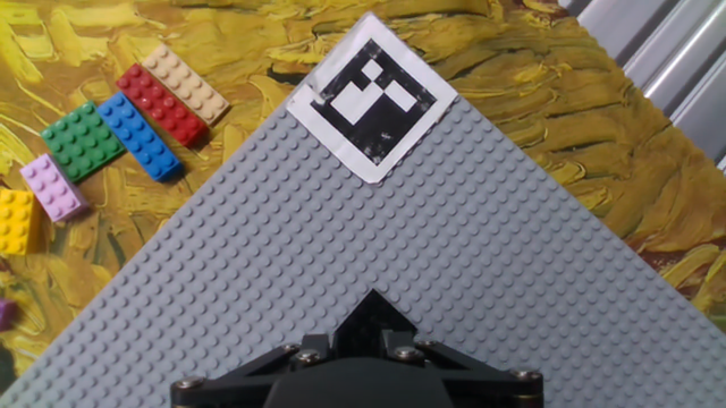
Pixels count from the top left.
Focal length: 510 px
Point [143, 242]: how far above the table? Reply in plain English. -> Point [143, 242] is 0.000 meters above the table.
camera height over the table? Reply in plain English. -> The lens's height over the table is 0.280 meters.
